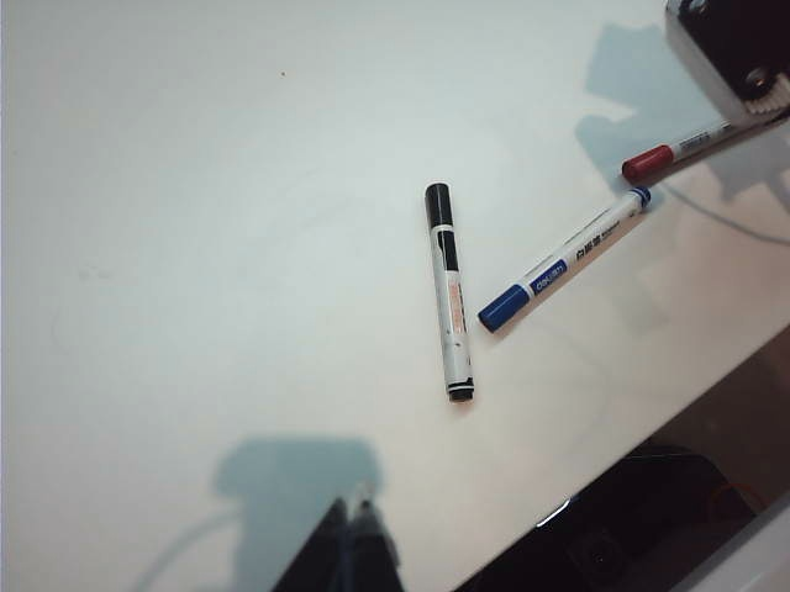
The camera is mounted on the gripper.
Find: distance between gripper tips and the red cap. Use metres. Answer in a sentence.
I estimate 0.365 m.

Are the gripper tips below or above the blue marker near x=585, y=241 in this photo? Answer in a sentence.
The gripper tips appear below the blue marker near x=585, y=241 in the photo.

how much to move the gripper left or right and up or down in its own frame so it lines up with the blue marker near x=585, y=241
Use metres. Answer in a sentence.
Shift 0.123 m to the right and 0.064 m down.

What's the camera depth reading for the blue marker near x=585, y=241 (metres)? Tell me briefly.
Depth: 0.362 m.

